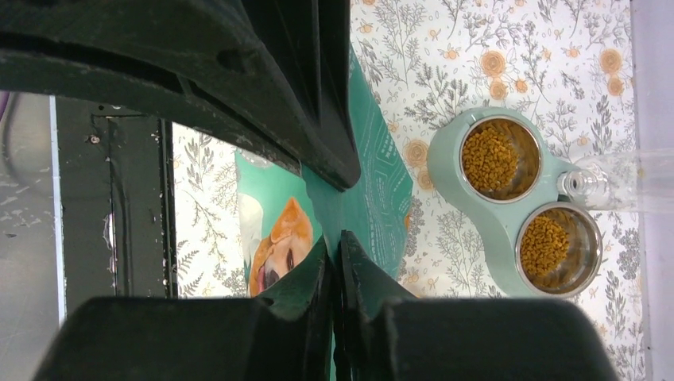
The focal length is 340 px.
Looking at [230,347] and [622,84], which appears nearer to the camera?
[230,347]

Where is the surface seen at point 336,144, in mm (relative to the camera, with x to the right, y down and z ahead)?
(-1, -18, 122)

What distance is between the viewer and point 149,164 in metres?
0.45

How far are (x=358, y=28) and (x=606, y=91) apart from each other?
1.334 feet

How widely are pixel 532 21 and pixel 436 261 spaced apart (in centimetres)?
39.6

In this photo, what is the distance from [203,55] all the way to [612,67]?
68.5 cm

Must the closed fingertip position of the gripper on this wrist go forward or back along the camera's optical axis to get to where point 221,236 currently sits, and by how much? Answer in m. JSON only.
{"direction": "forward", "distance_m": 0.309}

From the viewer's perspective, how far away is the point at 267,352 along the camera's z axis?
32mm

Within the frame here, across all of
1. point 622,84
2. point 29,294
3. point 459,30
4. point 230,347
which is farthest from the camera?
point 622,84

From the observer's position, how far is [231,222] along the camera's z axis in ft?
1.51

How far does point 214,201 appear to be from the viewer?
45.7 centimetres

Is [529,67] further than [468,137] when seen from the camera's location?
Yes

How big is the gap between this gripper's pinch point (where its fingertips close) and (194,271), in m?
0.37

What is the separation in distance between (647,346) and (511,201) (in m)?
0.36

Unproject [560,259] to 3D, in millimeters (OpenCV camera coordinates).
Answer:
(324, 97, 501)

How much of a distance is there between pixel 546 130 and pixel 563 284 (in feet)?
0.76

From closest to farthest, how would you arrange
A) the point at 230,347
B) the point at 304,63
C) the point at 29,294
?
1. the point at 230,347
2. the point at 304,63
3. the point at 29,294

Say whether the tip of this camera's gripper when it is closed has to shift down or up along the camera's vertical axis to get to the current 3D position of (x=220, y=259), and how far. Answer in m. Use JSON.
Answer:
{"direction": "down", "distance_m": 0.068}

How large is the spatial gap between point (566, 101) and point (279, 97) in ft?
1.93

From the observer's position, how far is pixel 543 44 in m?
0.53

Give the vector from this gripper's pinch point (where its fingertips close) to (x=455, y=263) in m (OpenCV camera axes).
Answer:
(0.170, 0.084, 0.353)

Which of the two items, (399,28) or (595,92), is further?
(595,92)

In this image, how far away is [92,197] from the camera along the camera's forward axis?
0.43 meters

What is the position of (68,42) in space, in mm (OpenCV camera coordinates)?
(-45, -25, 56)

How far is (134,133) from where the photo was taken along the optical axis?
44.2cm

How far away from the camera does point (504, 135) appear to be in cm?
48.6

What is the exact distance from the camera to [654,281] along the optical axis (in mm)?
546
